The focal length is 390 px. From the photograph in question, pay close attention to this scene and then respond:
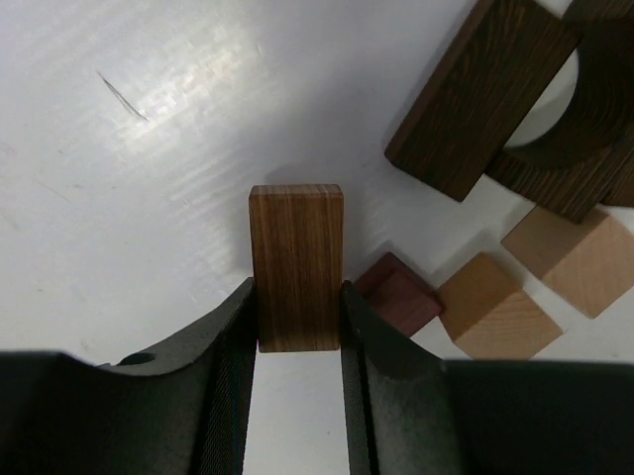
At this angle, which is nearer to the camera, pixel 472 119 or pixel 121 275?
pixel 472 119

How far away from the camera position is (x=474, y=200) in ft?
0.477

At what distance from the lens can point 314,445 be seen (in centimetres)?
20.3

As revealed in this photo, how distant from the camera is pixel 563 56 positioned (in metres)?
0.112

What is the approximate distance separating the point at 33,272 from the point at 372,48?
152mm

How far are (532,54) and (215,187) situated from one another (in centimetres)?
10.9

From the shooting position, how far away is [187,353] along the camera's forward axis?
79mm

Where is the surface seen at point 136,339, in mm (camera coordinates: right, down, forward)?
(-78, 44, 168)

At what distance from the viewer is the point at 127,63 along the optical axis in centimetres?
12.1

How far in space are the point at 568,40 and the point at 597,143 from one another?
1.30 inches

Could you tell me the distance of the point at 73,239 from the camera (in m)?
0.146

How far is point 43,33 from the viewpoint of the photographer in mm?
116

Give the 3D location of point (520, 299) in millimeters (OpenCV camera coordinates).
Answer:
(71, 20, 133)

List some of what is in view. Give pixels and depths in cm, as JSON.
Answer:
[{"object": "small reddish-dark cube", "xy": [401, 295], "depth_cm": 14.9}, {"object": "mid-brown oblong block", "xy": [295, 265], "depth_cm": 13.0}]

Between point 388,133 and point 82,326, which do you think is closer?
point 388,133

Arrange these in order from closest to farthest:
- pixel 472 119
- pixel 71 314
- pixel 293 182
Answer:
pixel 472 119 < pixel 293 182 < pixel 71 314

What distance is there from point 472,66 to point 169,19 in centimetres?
9.1

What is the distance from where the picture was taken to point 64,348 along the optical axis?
16.9 cm
